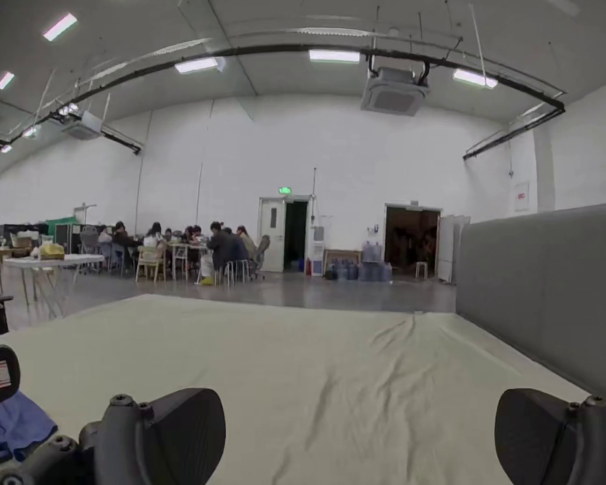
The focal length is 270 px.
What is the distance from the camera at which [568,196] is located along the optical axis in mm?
4616

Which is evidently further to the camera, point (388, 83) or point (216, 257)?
point (216, 257)

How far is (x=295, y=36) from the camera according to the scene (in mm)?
4682

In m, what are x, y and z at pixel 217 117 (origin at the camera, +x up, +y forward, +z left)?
(3.871, 7.644, 2.791)

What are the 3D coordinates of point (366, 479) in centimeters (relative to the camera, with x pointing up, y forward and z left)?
(-35.9, 28.8, -7.7)

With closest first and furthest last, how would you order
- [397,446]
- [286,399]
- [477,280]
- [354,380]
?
[397,446] < [286,399] < [354,380] < [477,280]

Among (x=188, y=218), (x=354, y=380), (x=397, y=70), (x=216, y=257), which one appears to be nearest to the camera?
(x=354, y=380)

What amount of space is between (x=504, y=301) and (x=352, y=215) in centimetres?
652.4

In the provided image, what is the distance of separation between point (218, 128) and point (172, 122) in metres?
1.843

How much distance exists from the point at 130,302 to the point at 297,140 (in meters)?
6.892

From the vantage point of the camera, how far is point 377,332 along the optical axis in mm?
1021

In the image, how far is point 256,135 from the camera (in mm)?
7514

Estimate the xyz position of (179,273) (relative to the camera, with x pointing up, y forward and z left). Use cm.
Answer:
(-63.2, 560.1, 277.5)

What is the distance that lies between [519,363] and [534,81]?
7.071 m

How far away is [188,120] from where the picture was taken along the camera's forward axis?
776.1 cm

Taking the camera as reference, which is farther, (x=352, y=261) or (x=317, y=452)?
(x=352, y=261)

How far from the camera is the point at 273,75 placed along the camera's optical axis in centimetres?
646.0

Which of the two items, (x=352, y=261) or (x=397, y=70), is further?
(x=352, y=261)

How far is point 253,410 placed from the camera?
49.8 centimetres

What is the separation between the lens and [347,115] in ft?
23.652

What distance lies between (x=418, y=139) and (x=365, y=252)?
3.755 meters

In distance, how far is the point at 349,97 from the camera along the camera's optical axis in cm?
719.4

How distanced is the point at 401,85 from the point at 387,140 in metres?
3.834
